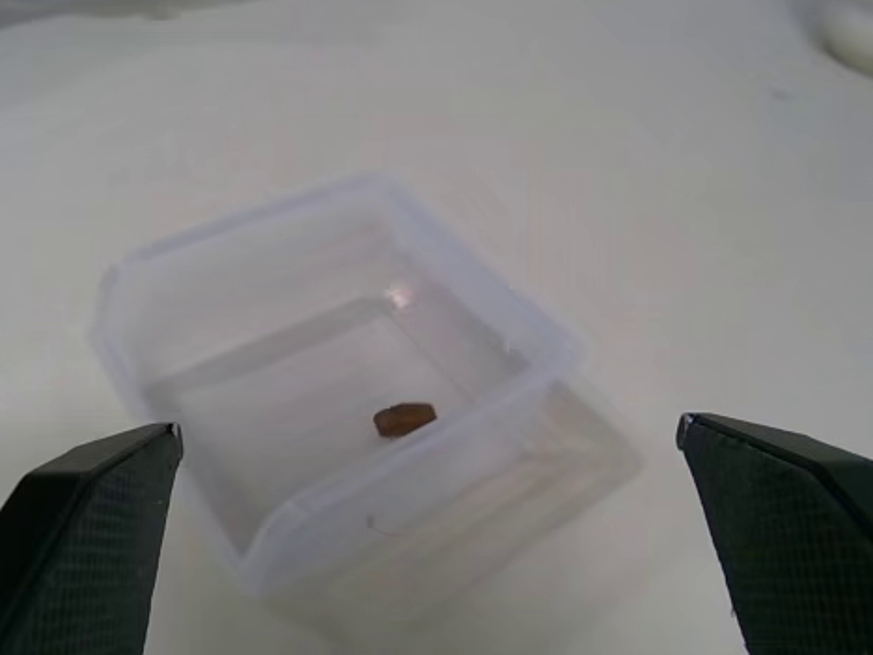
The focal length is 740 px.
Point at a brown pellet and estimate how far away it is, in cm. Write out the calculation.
Pixel: (403, 417)
Opposite edges: (378, 430), (430, 404)
Apparent size = √((430 - 378)² + (430 - 404)²) = 58 px
Actual size ≈ 1.8 cm
Depth = focal length × actual size / apparent size = 740 × 1.8 / 58 = 23.0 cm
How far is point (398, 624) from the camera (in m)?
0.19
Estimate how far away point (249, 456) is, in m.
0.22
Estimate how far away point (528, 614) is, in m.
0.19
